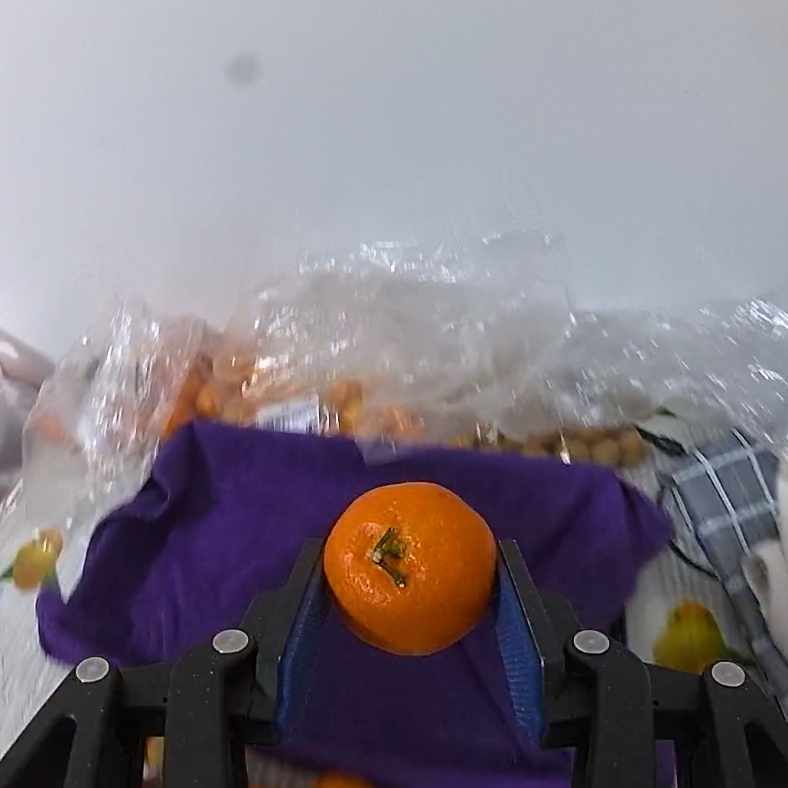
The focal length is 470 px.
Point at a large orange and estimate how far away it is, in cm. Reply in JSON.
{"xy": [407, 552], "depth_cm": 9.8}
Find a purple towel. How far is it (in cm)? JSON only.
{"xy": [216, 528], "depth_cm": 31.6}
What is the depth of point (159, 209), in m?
0.354
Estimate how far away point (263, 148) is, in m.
0.310
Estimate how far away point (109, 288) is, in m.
0.421
